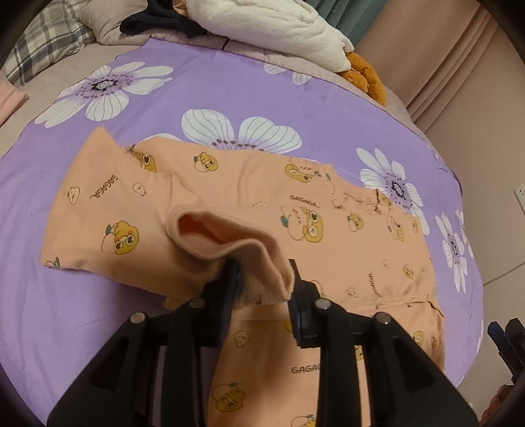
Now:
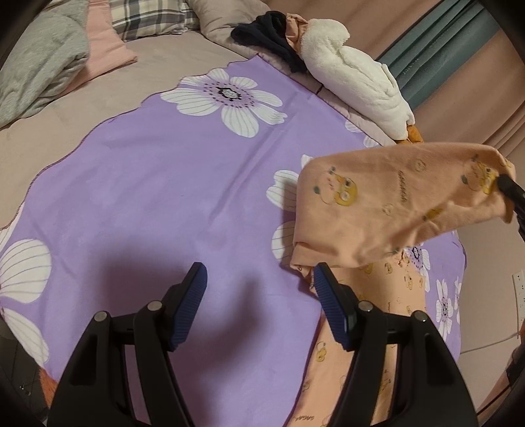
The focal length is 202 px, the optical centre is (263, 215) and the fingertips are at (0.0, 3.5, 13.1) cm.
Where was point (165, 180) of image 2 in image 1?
[20, 205]
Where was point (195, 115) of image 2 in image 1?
[59, 123]
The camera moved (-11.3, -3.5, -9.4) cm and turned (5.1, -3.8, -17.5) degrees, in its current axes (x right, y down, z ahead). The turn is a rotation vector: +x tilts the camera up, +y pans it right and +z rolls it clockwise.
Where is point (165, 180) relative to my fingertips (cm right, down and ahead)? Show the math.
In image 1: (20, 205)
Lens distortion: too large to triangulate
Depth ~ 19.2 cm
Right of the camera ~ -10.2 cm
Down from the camera ~ -3.7 cm
From the fingertips = (right, down, depth) - fingertips = (-10.2, -3.7, 19.2) - (0.0, 3.5, 13.1) = (-10.2, -7.2, 6.1) cm
Would closing now pinch that exact spot? no
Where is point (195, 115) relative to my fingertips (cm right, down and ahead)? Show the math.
In image 1: (59, 123)
Lens distortion: too large to triangulate
Depth ~ 26.0 cm
Right of the camera ~ -10.0 cm
Down from the camera ~ -14.7 cm
From the fingertips = (right, down, depth) - fingertips = (-10.0, -14.7, 26.0) - (0.0, 3.5, 13.1) = (-10.0, -18.2, 12.9) cm
Would closing now pinch that exact spot? no
